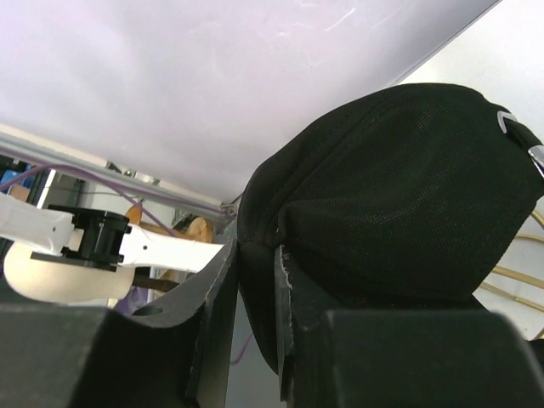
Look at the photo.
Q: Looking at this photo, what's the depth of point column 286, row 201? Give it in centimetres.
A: Approximately 14.0 cm
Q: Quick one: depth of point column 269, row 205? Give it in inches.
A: Approximately 5.5 in
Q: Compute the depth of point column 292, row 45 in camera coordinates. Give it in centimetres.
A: Approximately 58.4 cm
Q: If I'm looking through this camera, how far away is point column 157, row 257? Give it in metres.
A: Approximately 0.531 m
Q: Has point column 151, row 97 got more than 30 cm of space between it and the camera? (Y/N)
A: Y
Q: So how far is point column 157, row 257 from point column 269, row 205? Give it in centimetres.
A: Approximately 43.8 cm
